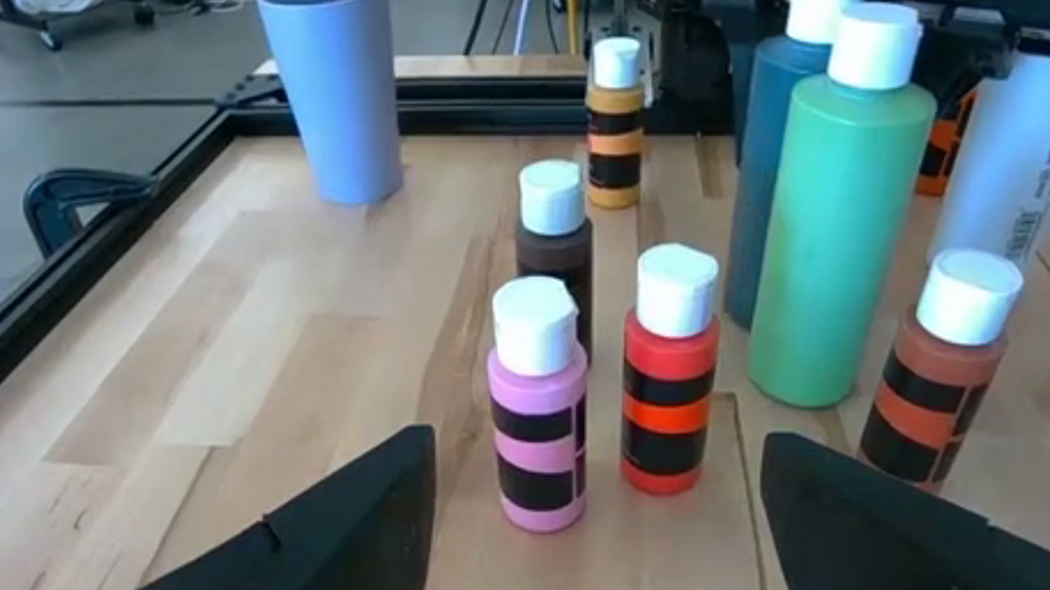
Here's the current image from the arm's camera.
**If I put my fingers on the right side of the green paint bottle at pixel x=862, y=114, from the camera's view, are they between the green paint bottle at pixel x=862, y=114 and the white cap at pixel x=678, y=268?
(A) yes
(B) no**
B

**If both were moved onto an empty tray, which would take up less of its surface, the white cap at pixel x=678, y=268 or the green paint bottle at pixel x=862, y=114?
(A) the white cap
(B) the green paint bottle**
A

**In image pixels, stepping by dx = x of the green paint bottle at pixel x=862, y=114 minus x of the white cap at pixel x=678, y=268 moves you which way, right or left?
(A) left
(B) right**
B

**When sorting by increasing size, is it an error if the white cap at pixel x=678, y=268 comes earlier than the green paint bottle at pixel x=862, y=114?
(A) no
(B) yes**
A

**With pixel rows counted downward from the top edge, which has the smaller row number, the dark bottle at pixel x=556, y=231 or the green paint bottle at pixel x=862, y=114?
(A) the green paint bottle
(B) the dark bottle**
A

